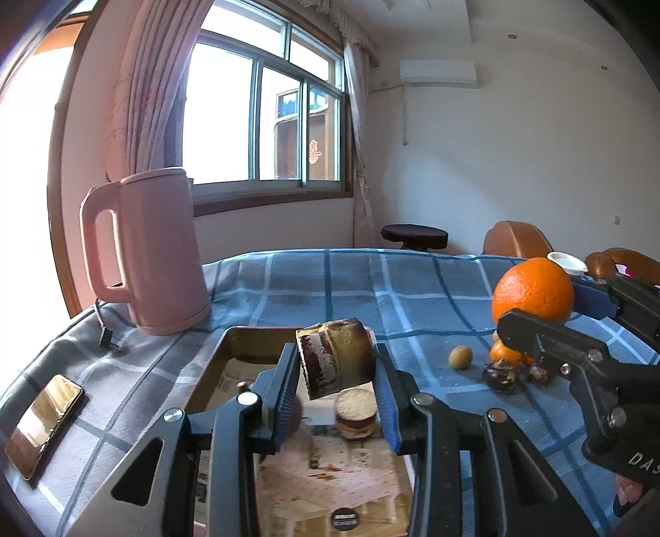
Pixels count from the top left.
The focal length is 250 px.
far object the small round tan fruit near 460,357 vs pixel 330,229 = pixel 330,229
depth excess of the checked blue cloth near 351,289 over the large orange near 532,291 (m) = 0.328
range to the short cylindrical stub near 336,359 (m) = 0.101
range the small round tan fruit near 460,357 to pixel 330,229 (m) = 2.022
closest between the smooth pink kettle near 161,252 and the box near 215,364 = box
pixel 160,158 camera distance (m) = 0.784
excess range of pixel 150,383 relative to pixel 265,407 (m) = 0.128
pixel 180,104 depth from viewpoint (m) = 0.769
